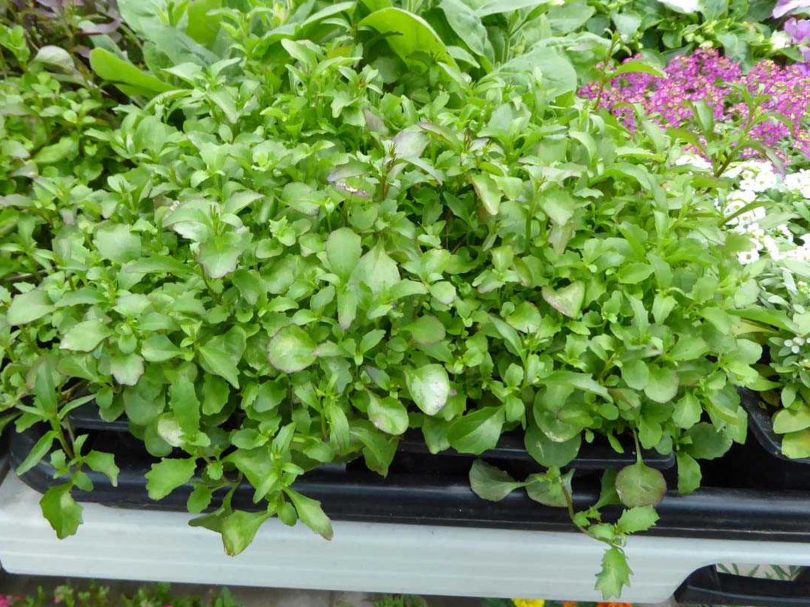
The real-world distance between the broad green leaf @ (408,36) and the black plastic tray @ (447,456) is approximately 22.4 cm.
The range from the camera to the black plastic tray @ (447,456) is 48.8 cm.
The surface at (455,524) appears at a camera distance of 50.0 cm.
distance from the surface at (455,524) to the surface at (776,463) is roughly 15.6 cm
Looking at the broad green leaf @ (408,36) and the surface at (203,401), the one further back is the broad green leaf @ (408,36).
